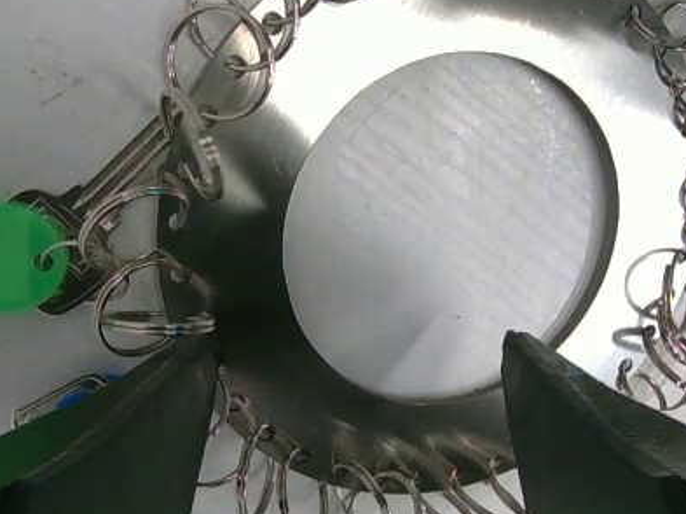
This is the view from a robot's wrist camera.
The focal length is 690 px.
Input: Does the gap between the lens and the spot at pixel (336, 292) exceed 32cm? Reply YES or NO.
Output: NO
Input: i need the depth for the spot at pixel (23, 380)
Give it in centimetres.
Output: The spot at pixel (23, 380) sits about 14.4cm away.
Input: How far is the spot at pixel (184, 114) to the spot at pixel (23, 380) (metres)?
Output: Somewhere around 0.065m.
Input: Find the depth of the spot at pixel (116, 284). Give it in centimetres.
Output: Approximately 14.4cm.
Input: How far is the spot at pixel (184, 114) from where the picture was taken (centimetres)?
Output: Somewhere near 13.9cm.
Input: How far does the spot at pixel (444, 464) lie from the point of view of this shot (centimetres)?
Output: It's 17.7cm away.
